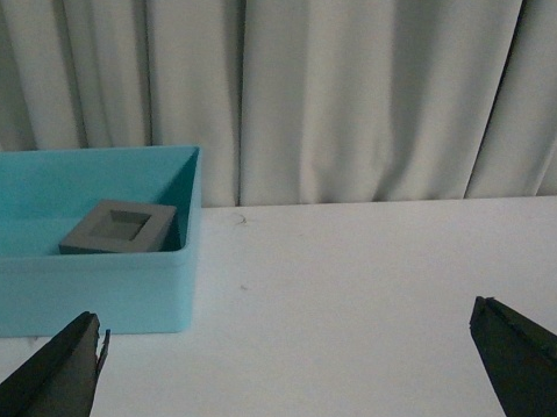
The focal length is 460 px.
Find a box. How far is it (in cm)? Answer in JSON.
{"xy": [5, 238], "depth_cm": 61.0}
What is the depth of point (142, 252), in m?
0.40
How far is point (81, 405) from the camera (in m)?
0.09
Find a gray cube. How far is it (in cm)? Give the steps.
Pixel: (119, 227)
Endpoints: (76, 226), (169, 226)
Span in pixels = 169 - 76 = 93 px
Physical span ≈ 9.5 cm
Depth = focal length · physical span / span in pixels = 460 · 9.5 / 93 = 47.0 cm
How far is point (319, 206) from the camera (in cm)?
65.4
